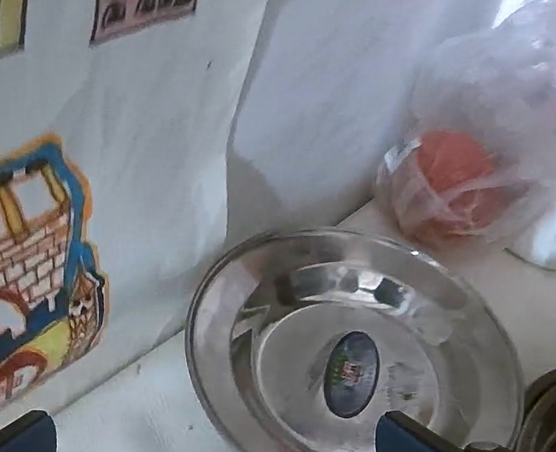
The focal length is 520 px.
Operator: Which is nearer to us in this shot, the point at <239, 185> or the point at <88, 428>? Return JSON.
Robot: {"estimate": "point at <88, 428>"}
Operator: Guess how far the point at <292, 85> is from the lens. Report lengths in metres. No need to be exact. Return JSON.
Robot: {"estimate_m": 0.21}
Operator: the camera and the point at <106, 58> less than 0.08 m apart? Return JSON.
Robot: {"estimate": false}
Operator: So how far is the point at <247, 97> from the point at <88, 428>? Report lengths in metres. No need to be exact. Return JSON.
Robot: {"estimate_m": 0.14}
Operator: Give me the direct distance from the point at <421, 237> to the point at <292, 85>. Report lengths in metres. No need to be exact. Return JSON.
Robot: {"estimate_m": 0.15}
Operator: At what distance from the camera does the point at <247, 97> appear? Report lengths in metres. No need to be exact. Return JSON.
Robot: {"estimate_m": 0.19}
